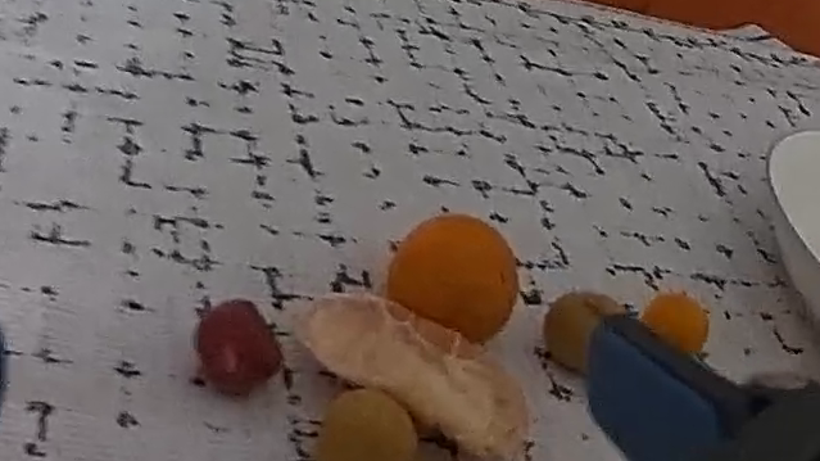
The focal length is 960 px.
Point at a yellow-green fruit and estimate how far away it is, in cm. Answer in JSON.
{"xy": [370, 443], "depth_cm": 22.2}
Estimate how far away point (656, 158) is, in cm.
42.4
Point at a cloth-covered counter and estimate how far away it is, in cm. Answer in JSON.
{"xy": [184, 90], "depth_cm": 38.2}
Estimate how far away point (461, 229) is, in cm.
28.0
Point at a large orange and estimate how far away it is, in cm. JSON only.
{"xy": [453, 276], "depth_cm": 27.0}
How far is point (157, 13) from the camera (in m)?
0.45
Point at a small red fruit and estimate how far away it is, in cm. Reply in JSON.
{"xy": [238, 347], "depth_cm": 24.5}
